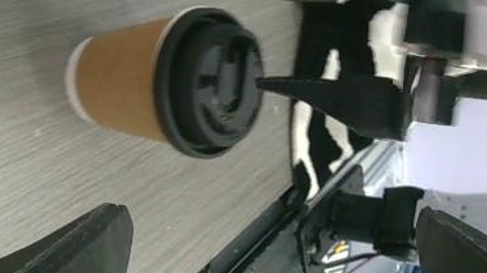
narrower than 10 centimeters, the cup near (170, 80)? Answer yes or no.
yes
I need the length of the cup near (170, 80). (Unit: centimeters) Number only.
12
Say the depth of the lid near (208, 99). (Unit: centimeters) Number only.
28
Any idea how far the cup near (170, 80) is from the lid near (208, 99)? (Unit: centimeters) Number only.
2
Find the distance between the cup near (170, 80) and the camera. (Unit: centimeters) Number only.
27
